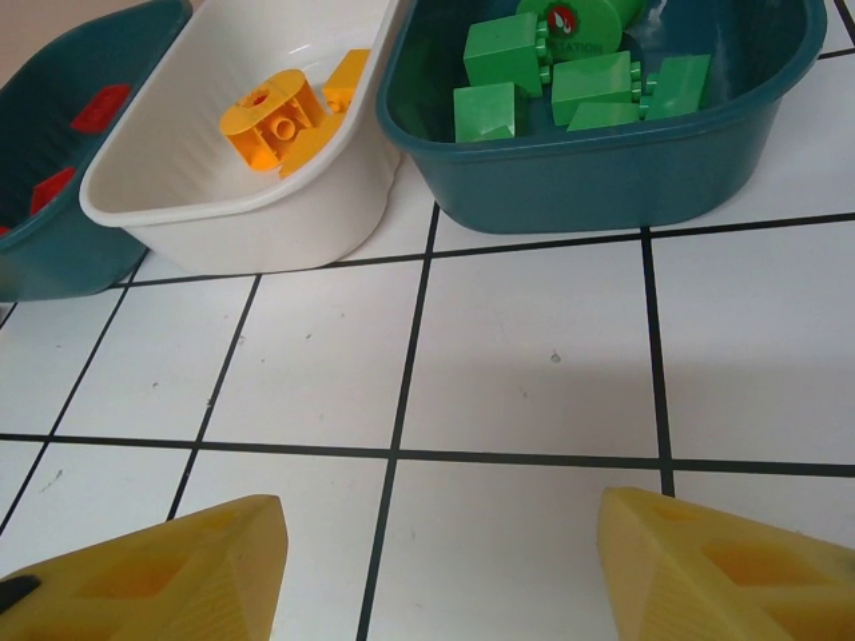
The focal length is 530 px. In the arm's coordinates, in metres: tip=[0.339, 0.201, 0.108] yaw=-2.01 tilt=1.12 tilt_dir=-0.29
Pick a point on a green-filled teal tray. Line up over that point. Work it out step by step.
Green-filled teal tray: pixel (601, 166)
Going straight down, the gripper lands at: (532, 604)
Error right in the picture ≈ 0.051 m
Error up in the picture ≈ 0.130 m
Picture right, in the arm's axes = (cos(yaw), sin(yaw)) = (cos(-2.01), sin(-2.01)) = (-0.425, -0.905)
Picture up, in the arm's axes = (-sin(yaw), cos(yaw)) = (0.905, -0.425)
Move = error right * picture right + error up * picture up = 0.051 * (-0.425, -0.905) + 0.130 * (0.905, -0.425) = (0.096, -0.101) m
Goal = tip + move = (0.339, 0.201) + (0.096, -0.101) = (0.435, 0.100) m
Distance to move = sqrt(0.096^2 + (-0.101)^2) = 0.139 m
Lined up to begin with (within 0.02 m)? 0.139 >= 0.02, so no
